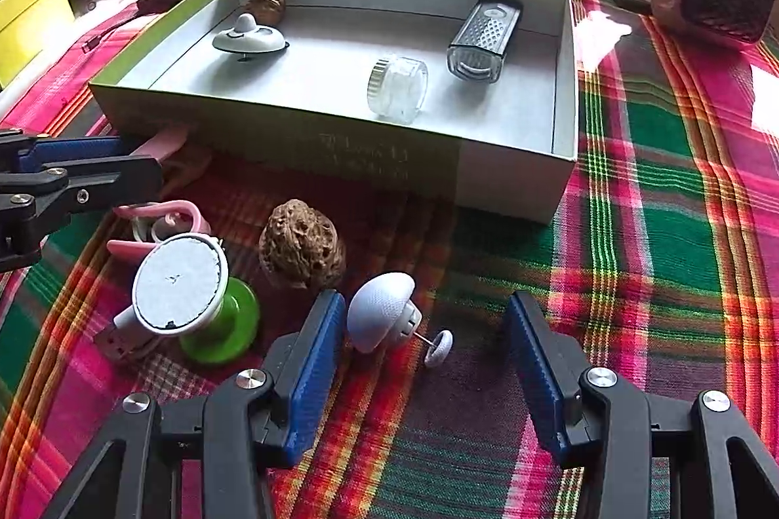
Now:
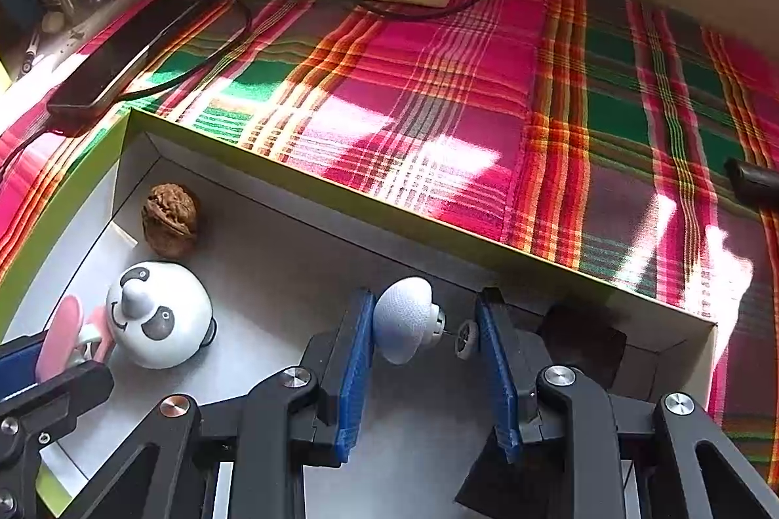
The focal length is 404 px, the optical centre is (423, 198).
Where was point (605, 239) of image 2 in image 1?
hidden
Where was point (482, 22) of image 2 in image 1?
out of view
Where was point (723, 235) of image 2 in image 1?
[606, 15]
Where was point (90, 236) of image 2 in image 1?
[202, 29]
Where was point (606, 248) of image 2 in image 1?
hidden
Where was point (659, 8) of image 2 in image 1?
out of view
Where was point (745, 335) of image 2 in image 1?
[628, 48]
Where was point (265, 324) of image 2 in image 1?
[331, 33]
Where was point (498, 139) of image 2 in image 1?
out of view
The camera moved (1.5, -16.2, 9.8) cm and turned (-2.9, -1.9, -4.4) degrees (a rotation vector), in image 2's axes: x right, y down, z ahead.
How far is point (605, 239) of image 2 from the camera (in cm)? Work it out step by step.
In image 1: hidden, so can't triangulate
Estimated depth ≈ 15.3 cm
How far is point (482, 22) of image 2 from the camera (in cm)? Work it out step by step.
In image 1: out of view, so can't triangulate
Estimated depth ≈ 24.7 cm
